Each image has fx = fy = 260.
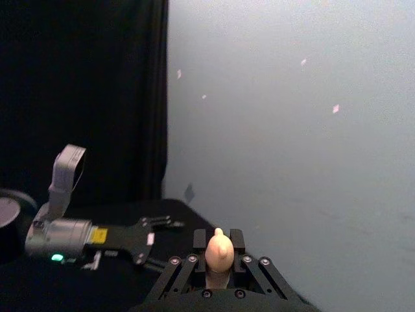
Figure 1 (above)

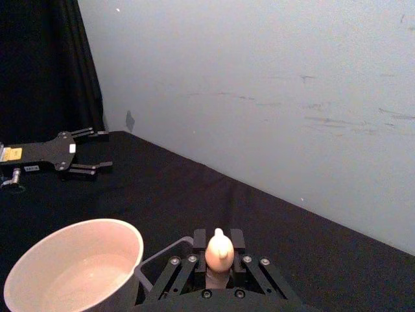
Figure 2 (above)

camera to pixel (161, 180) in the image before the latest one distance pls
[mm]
Approximately 1068 millimeters.
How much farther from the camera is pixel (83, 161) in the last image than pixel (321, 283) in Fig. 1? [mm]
229 millimeters.
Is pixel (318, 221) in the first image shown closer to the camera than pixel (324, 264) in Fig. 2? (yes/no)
No.
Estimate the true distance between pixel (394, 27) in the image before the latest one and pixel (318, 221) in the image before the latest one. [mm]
Approximately 324 millimeters.
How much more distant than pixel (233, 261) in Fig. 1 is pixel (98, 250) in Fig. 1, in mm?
Approximately 229 millimeters.
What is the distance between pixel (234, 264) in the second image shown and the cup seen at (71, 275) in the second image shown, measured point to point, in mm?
Approximately 262 millimeters.
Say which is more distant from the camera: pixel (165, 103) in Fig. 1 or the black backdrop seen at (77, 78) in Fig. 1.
Pixel (165, 103) in Fig. 1.
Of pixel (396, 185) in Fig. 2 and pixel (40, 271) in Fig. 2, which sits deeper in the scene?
Pixel (396, 185) in Fig. 2.
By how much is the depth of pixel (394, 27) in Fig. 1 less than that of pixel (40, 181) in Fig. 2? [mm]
240 millimeters.
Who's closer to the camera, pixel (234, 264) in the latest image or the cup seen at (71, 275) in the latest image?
Pixel (234, 264) in the latest image.
